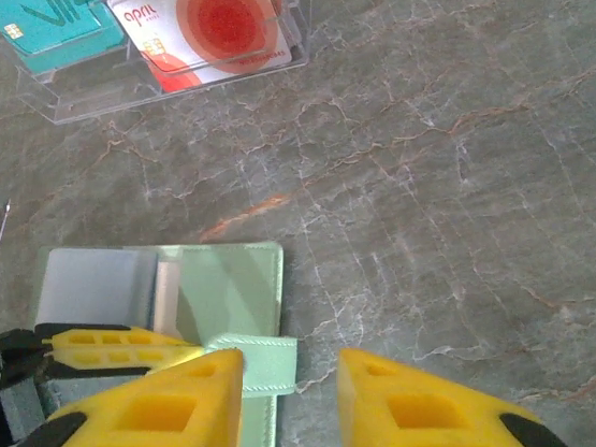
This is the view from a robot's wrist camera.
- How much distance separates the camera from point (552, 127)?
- about 16.4 centimeters
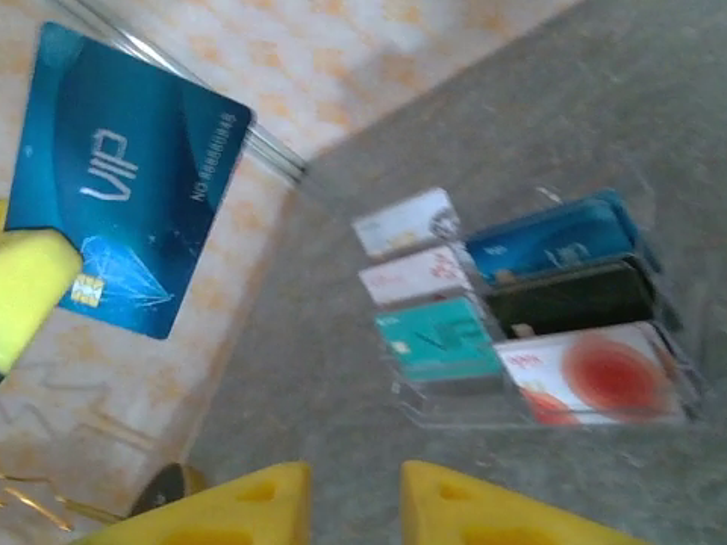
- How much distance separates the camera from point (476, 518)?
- about 7.2 centimeters
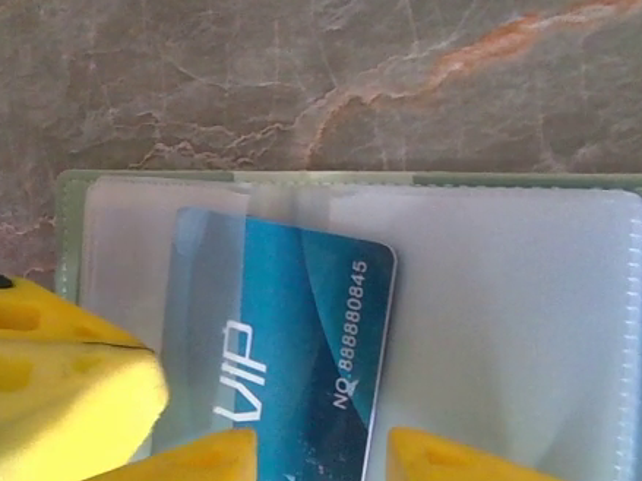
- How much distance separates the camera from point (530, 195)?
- about 9.7 centimeters
